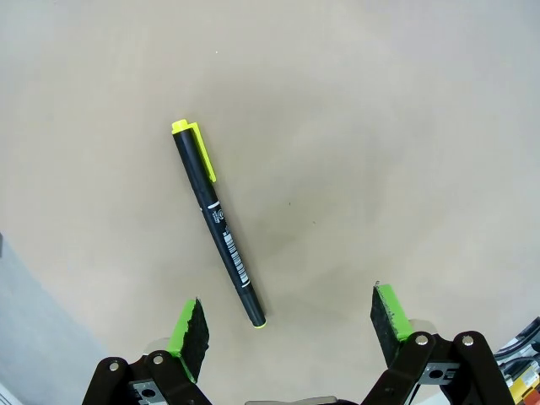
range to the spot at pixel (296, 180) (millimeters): 169
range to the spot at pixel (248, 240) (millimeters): 182
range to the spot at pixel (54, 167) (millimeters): 167
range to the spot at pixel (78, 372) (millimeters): 239
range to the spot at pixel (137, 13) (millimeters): 136
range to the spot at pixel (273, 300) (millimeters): 197
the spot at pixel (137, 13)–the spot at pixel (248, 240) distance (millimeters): 152
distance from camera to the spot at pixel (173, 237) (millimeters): 182
